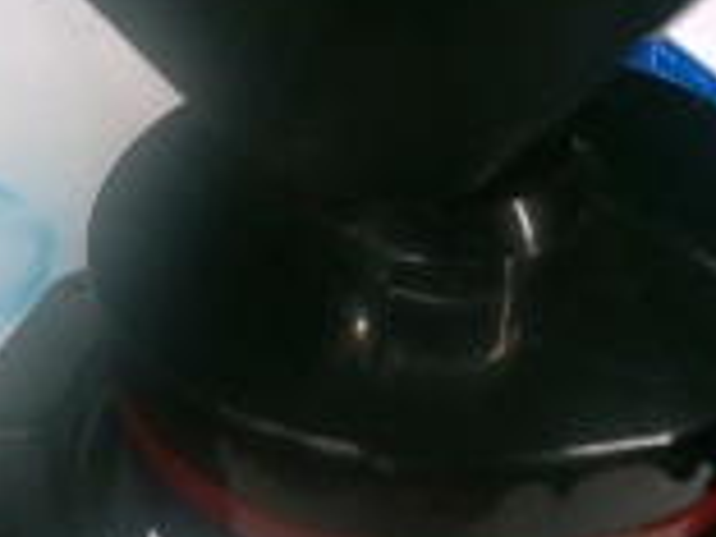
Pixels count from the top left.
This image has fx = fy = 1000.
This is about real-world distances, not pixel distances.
est. distance the spot at pixel (686, 29) to the spot at pixel (11, 429): 24.1 cm
the spot at pixel (690, 268) distance to camera: 7.9 cm
the spot at pixel (11, 429) depth (from camera): 6.9 cm
the spot at pixel (204, 461) observed depth: 7.3 cm
